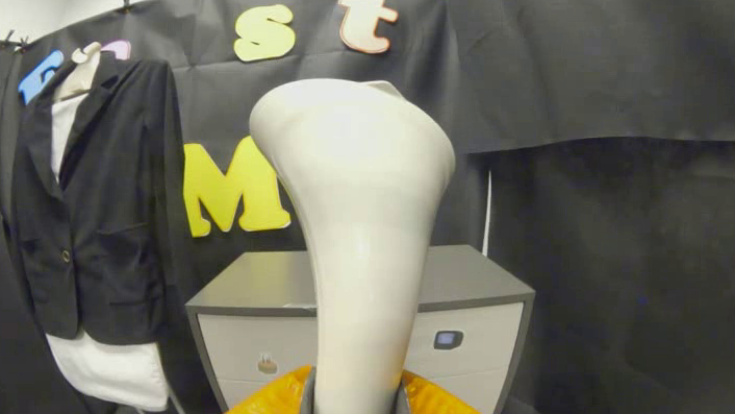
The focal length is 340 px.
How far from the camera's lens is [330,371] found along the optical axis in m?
0.109

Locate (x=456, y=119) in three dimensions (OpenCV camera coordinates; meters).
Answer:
(0.288, -0.331, 1.056)

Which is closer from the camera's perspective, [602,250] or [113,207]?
[113,207]

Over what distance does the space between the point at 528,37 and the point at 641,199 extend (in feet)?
1.588

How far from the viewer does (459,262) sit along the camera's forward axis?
0.686 m

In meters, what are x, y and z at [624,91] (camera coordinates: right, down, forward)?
(0.436, -0.244, 0.429)

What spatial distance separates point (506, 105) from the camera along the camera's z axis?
0.799 meters

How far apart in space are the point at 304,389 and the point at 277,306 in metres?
0.396

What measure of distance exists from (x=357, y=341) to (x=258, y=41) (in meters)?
1.129

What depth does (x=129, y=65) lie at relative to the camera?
1.700ft

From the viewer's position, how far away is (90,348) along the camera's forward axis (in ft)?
1.492

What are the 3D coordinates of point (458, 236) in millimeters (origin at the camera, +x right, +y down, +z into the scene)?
(304, 107, 1108)

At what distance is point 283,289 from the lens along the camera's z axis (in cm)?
54.5

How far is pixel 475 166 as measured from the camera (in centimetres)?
105.7

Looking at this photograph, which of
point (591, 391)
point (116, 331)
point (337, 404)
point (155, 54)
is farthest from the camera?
point (155, 54)

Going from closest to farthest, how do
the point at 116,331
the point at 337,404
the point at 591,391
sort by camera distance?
the point at 337,404 → the point at 116,331 → the point at 591,391

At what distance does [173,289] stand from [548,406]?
3.131 feet

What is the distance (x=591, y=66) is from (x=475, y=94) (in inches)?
19.16

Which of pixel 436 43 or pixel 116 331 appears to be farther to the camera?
pixel 436 43

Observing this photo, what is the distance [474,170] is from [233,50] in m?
0.893

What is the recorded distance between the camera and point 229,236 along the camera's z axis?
37.33 inches

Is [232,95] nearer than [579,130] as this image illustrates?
No

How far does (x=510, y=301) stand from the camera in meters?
0.502
